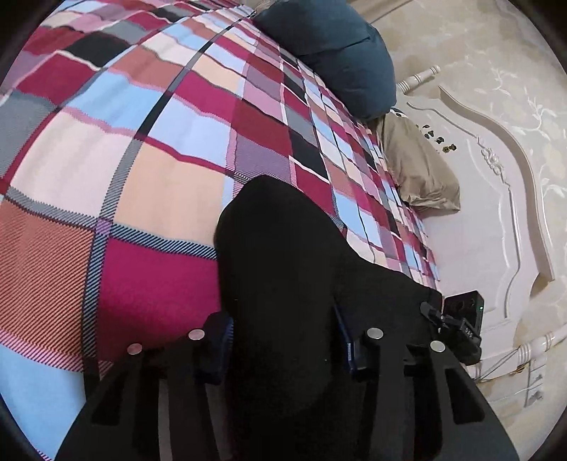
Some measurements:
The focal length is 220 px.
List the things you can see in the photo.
A black cloth item, a multicolored checked bedspread, a dark pillow-like object, a beige pillow, a pale carved panel and parts of a black gripper are in view.
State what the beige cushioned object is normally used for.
It is normally used to support the head while resting or sleeping.
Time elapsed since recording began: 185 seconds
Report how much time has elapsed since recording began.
185 seconds have elapsed since recording began.
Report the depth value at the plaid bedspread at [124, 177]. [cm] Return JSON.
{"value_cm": 8.5}
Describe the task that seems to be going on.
The gripper seems to be handling a black piece of fabric on a bed.
